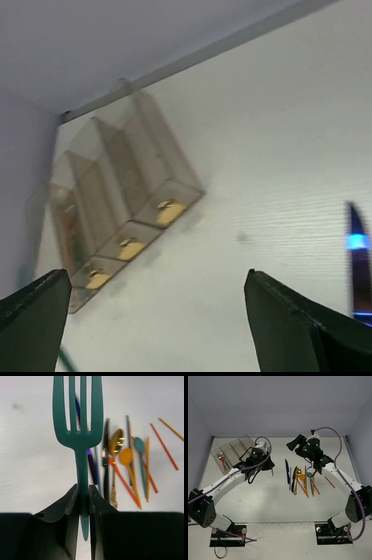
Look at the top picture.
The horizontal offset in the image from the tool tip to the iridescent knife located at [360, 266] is 7.1 in right.
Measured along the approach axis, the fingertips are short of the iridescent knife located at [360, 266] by 4.2 in.
